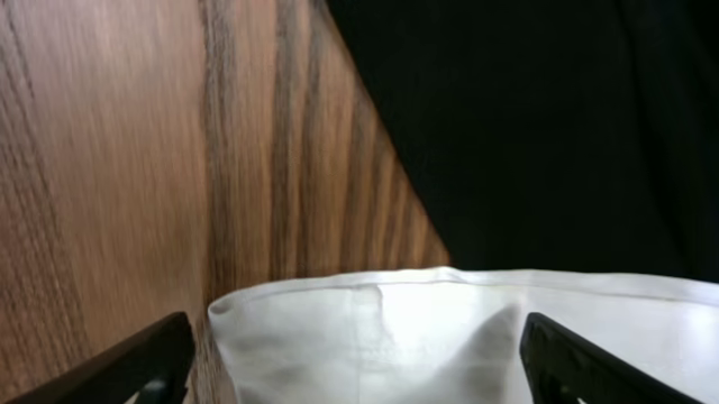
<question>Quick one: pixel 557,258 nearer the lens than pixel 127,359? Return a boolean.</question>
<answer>False</answer>
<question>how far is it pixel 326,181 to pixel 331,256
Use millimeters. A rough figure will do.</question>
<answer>22 millimeters</answer>
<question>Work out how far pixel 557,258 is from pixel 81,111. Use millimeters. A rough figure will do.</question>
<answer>135 millimeters</answer>
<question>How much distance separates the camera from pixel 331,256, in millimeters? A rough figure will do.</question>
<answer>104 millimeters</answer>
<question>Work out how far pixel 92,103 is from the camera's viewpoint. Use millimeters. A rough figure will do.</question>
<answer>88 millimeters</answer>
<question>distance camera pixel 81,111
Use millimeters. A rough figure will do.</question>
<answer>89 millimeters</answer>
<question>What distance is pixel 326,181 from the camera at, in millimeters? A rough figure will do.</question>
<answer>98 millimeters</answer>
